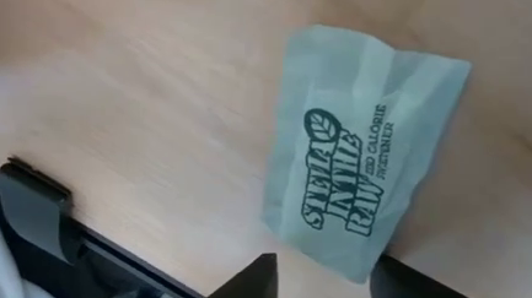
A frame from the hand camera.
Side to side, the width of the printed sachet is about 3.5 cm.
The depth at the printed sachet is 8.7 cm.
